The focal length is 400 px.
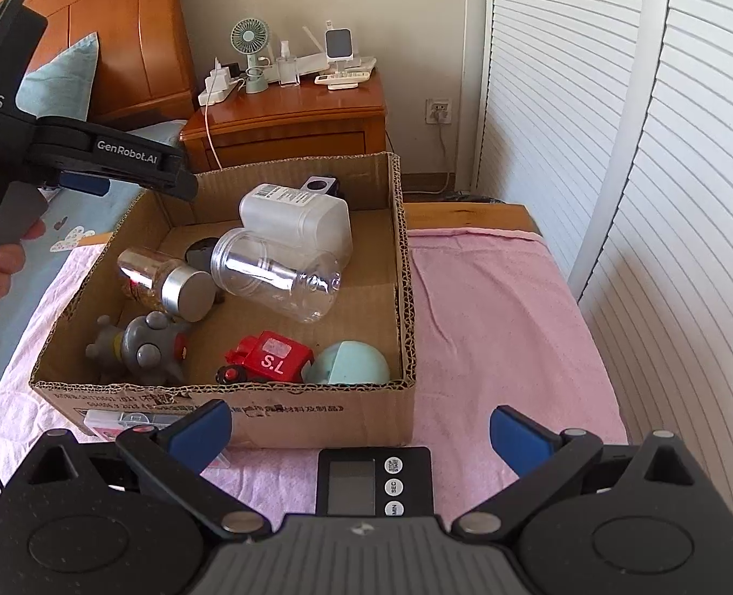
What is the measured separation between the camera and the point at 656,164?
0.375 metres

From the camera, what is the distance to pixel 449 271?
346 mm

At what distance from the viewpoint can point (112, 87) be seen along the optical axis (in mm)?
849

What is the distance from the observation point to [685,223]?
33.9 cm

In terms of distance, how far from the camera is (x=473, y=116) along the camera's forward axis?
46.74 inches

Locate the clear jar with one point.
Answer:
(273, 275)

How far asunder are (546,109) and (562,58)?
13.7 cm

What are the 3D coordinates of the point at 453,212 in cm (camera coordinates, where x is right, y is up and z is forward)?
(9.1, 8.9, 41.0)

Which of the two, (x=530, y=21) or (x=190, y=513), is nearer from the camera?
(x=190, y=513)

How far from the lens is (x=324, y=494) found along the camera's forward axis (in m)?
0.216

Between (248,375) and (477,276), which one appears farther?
(477,276)

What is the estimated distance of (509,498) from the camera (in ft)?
0.200

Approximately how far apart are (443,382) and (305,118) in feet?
2.373

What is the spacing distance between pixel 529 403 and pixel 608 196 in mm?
407

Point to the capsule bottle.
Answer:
[165,280]

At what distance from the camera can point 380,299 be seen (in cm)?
30.3

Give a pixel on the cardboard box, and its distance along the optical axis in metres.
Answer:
(403, 266), 0.240 metres

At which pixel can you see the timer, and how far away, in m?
[373, 479], 0.220 m

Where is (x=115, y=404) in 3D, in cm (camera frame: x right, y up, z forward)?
(-14.9, -6.2, 19.8)

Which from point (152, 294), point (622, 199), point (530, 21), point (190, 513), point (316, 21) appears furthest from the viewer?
point (316, 21)

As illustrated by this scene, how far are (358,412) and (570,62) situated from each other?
724 mm
